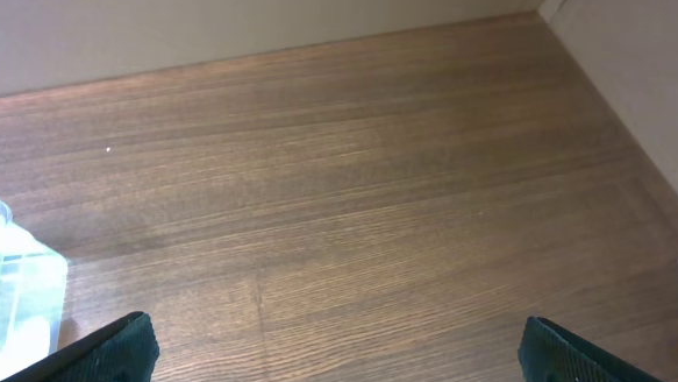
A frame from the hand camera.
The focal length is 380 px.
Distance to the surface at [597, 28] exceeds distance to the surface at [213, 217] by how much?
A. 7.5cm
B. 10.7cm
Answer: B.
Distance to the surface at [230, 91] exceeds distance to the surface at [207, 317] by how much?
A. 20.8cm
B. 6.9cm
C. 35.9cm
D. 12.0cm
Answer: D.
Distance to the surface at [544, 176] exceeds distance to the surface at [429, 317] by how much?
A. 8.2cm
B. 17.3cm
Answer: A.
